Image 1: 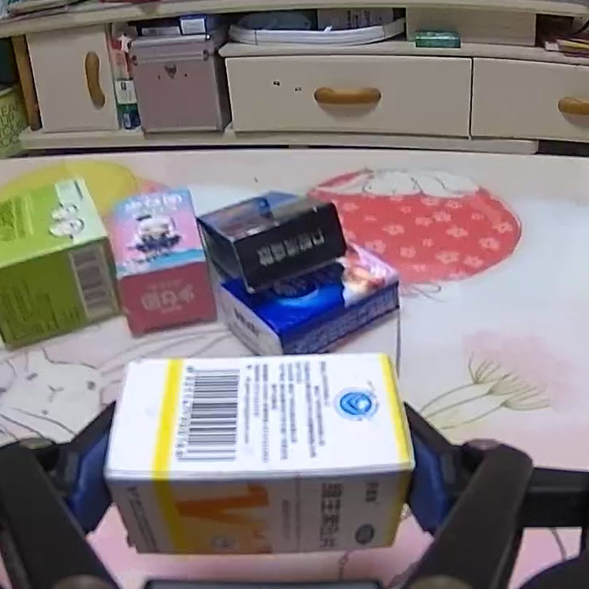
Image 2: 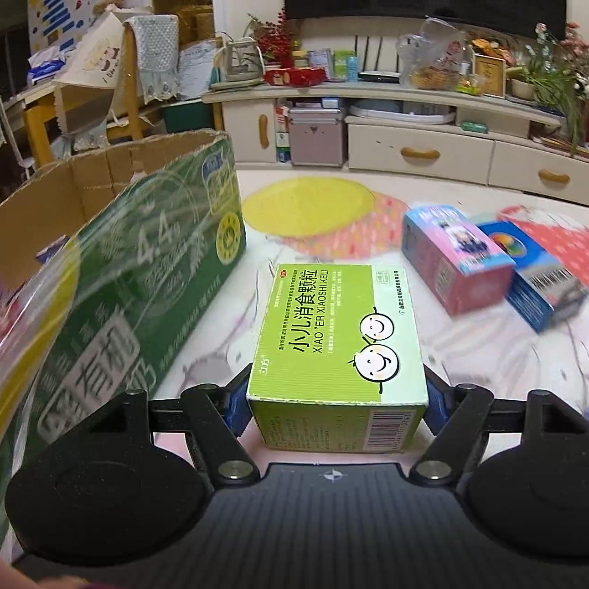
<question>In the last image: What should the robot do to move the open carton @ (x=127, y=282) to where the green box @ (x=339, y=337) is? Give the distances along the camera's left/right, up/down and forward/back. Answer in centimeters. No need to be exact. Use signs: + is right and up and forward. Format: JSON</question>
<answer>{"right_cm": 10, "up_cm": -2, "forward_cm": -1}</answer>
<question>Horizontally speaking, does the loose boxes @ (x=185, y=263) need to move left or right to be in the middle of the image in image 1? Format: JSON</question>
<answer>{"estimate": "right"}</answer>
